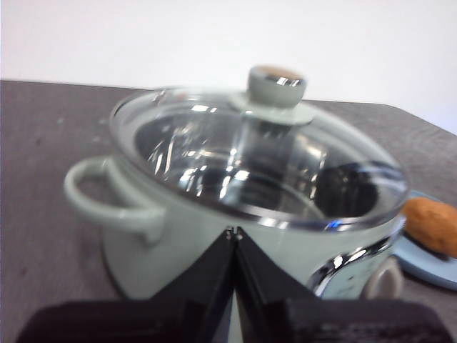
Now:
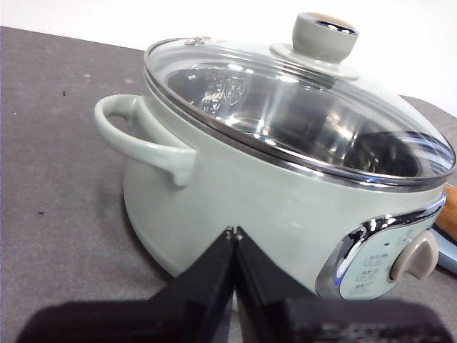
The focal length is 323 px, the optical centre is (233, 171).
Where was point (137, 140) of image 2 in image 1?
[108, 209]
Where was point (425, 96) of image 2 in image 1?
[393, 102]
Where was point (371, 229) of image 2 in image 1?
[335, 267]
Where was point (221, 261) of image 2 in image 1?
on the gripper
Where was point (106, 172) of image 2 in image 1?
[85, 222]
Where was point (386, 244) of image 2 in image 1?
[351, 278]
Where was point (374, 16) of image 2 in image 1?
[336, 32]
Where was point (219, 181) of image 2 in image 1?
[189, 237]
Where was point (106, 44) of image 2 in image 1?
[79, 84]
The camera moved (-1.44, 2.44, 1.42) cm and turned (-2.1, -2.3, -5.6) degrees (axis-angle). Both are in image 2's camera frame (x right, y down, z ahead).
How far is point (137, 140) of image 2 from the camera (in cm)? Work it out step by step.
In image 1: (108, 209)
Lens distortion: small
Corrected for the turn = (108, 209) rotated by (2.1, 2.3, 5.6) degrees = (121, 185)
Disparity in y = 185 - 140 = 45 px
Pixels from centre = 185 - 171 = 14 px
Depth = (focal length * move down - pixels from centre * move ahead) / disparity = (323 * 2.44 - 14 * 1.42) / 45 = (788.12 - 19.88) / 45 = 768.24 / 45 = 17.1 cm
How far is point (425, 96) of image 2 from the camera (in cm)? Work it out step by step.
In image 1: (393, 102)
Lens distortion: small
Corrected for the turn = (393, 102) rotated by (2.1, 2.3, 5.6) degrees = (418, 105)
Disparity in y = 105 - 96 = 9 px, too small to triangulate
Estimated depth ~ 102.3 cm
